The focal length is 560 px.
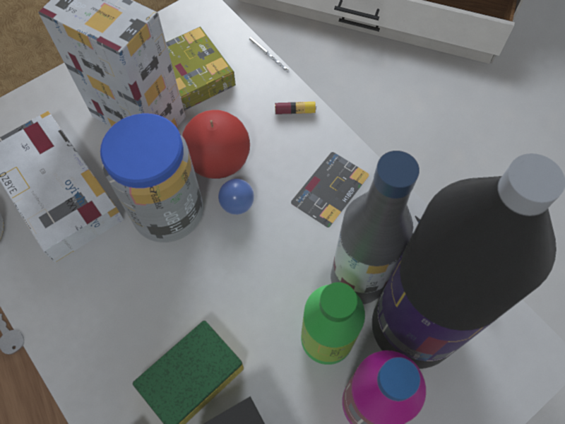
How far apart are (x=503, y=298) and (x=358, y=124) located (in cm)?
124.6

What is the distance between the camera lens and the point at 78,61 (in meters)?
0.583

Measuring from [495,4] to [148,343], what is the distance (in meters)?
1.416

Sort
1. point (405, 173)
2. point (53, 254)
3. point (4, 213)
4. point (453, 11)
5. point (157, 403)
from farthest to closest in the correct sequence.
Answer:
point (453, 11)
point (4, 213)
point (53, 254)
point (157, 403)
point (405, 173)

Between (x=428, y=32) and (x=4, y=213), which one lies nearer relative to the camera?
(x=4, y=213)

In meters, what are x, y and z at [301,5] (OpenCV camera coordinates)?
(0.054, -0.578, 1.575)

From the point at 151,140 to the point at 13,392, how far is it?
11.20 inches

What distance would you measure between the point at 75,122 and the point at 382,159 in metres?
0.443

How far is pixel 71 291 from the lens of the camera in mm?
597

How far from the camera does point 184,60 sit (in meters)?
0.698

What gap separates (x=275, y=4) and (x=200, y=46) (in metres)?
1.096

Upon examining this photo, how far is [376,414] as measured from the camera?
1.451 ft

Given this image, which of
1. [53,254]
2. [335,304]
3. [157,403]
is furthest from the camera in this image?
[53,254]

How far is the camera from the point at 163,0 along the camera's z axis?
39.44 inches

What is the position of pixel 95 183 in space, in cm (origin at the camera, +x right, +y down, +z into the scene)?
(-20.4, -3.1, 61.4)

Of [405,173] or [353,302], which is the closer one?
[405,173]

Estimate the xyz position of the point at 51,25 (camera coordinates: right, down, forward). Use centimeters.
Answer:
(-22.5, -18.2, 54.9)

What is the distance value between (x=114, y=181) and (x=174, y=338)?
174 mm

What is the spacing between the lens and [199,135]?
60.0 centimetres

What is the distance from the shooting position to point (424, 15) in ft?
4.810

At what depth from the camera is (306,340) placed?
0.529 m

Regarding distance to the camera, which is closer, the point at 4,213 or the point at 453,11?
the point at 4,213

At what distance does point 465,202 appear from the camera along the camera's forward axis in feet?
1.125
